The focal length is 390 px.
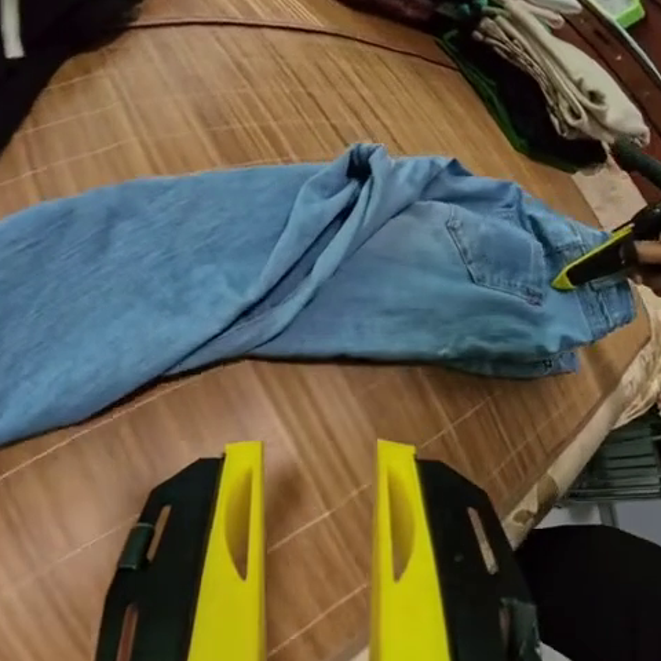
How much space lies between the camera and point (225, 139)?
1.161 feet

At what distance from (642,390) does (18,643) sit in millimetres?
975

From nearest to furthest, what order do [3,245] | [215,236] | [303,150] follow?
[3,245], [215,236], [303,150]

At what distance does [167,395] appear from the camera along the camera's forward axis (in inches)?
9.44

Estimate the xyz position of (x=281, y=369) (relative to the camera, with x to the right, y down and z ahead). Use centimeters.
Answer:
(-3.5, 2.8, 28.2)

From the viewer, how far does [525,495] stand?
34.4 centimetres

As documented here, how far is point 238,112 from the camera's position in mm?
377

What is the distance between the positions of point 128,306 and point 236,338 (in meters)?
0.075

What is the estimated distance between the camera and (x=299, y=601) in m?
0.214

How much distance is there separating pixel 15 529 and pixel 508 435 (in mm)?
422

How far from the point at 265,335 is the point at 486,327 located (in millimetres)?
215

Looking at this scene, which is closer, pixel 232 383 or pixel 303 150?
pixel 232 383

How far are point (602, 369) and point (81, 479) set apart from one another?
650 millimetres

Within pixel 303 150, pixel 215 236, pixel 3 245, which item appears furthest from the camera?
pixel 303 150

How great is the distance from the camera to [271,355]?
27.7 cm

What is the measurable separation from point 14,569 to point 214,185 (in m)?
0.305

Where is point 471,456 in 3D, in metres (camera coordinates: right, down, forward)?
(0.130, 0.108, 0.328)

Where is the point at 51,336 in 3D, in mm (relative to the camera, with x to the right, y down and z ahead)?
(-173, -8, 211)

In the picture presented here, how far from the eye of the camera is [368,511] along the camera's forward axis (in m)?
0.263

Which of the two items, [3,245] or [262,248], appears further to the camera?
[262,248]

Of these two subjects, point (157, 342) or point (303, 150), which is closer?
point (157, 342)

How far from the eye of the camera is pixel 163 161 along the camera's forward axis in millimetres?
315

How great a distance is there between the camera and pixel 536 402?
404 mm
